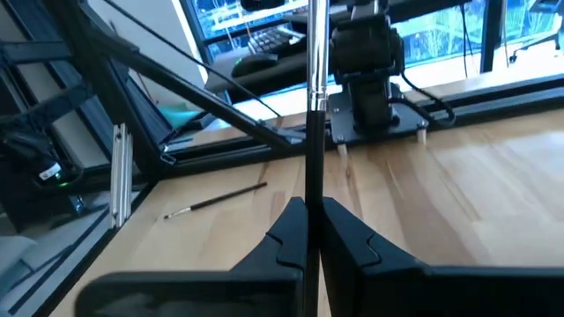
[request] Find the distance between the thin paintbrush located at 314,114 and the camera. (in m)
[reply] approx. 0.09 metres
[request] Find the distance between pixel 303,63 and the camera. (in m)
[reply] approx. 0.69 metres
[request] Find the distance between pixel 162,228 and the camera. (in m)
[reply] approx. 0.36 metres
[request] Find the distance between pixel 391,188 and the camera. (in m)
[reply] approx. 0.31 metres
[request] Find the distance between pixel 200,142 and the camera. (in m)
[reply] approx. 0.57 metres
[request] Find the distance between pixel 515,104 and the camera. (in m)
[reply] approx. 0.37 metres
